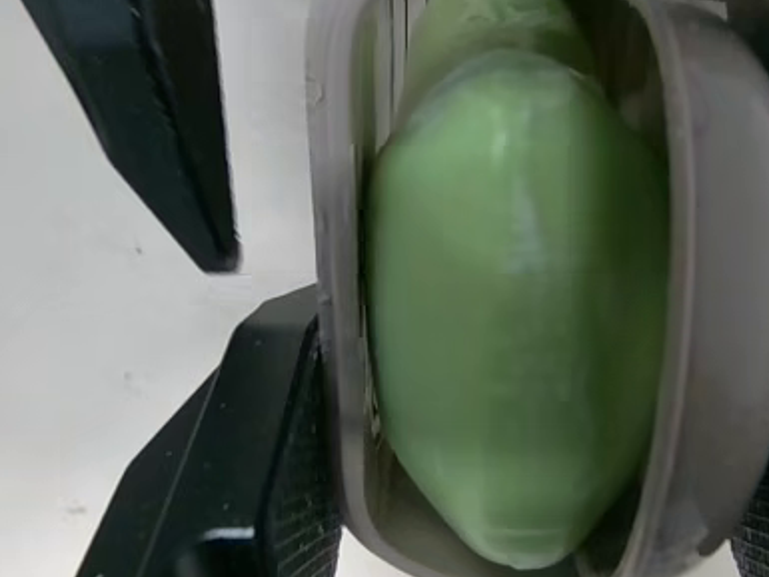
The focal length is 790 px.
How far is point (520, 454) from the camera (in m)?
0.063
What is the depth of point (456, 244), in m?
0.060
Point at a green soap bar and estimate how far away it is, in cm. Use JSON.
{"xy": [516, 220], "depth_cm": 5.8}
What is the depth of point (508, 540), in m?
0.066
